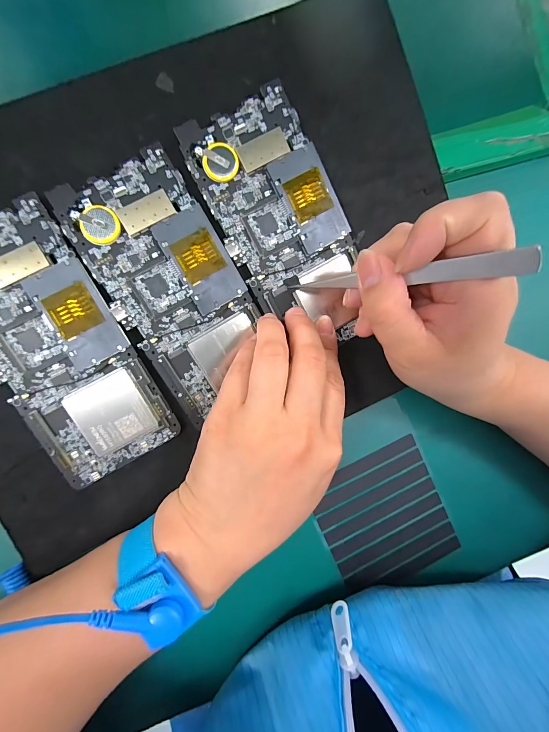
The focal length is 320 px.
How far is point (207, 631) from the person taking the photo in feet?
0.704

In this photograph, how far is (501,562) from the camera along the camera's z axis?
248 millimetres

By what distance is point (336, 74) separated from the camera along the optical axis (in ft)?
0.651

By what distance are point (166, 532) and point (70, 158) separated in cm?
21.2

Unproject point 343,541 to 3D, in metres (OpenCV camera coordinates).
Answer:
(0.050, 0.128, 0.236)

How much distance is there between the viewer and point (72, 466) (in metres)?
0.193

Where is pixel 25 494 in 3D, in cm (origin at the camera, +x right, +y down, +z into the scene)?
(-15.1, 7.8, 19.6)

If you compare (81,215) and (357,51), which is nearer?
(81,215)

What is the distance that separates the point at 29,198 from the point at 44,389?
0.105m

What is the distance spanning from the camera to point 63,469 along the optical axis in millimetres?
190

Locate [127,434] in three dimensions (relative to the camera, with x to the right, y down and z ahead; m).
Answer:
(-0.089, 0.041, 0.197)

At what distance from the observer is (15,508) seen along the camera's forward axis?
0.643 feet

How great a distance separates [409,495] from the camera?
9.57 inches

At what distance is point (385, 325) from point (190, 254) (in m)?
0.118

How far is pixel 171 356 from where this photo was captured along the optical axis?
0.645 ft

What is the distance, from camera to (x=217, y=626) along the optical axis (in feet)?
0.711

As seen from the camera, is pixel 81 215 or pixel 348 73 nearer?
pixel 81 215

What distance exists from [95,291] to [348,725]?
0.798 feet

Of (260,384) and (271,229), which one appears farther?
(271,229)

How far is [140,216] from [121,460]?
5.69 inches

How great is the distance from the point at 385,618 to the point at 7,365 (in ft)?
0.863
